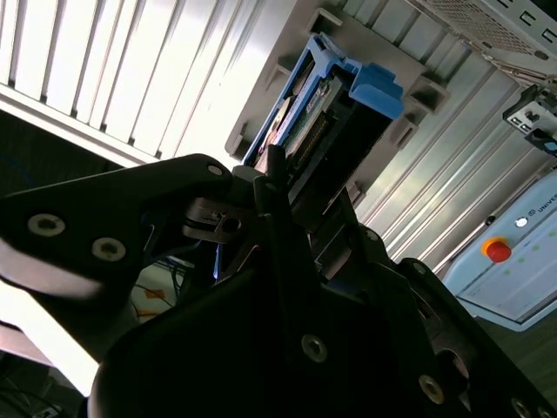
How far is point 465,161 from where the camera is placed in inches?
18.64

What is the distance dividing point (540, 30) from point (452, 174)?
26.5 cm

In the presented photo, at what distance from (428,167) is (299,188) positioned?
401 mm

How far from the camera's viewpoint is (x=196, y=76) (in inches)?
16.80

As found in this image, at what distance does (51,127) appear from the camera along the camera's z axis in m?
0.464

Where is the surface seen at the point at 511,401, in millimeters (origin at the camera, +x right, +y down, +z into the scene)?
(57, 47, 83)

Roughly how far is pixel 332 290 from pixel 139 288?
1621 millimetres

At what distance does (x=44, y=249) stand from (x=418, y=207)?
1.690ft

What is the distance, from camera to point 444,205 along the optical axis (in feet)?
1.674

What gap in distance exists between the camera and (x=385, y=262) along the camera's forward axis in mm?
114

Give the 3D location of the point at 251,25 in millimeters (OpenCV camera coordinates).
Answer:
(-31, -210, 396)

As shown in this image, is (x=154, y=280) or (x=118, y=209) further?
(x=154, y=280)

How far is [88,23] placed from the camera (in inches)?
15.73

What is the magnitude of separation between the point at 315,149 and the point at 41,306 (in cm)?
10.0

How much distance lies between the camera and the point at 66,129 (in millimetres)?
467

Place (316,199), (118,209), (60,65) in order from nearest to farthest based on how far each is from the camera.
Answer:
(118,209)
(316,199)
(60,65)

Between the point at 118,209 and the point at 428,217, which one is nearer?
the point at 118,209

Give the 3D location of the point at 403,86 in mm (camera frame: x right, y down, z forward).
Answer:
(153, -147, 418)

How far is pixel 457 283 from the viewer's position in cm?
53.6

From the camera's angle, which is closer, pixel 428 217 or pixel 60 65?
pixel 60 65

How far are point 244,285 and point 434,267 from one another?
56.3cm

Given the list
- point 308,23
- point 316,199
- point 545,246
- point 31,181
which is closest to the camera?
point 316,199

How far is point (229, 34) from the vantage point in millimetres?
401
